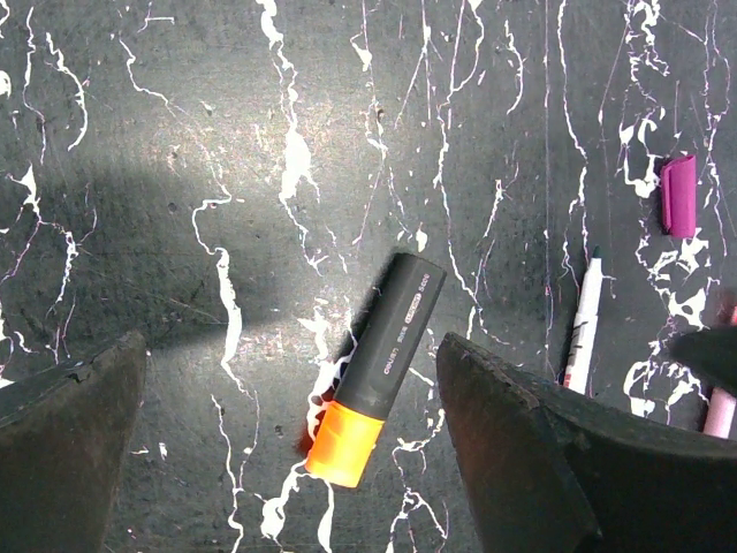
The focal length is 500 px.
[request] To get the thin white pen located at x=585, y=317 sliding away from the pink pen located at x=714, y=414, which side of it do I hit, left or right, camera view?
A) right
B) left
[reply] A
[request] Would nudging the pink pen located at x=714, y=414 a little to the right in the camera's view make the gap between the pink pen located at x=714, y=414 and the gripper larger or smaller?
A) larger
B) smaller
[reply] A
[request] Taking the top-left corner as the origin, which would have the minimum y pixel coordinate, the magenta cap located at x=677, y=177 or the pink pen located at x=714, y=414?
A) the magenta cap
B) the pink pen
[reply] A
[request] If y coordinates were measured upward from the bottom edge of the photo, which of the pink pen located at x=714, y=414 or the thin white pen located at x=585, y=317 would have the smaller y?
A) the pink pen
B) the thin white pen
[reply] A
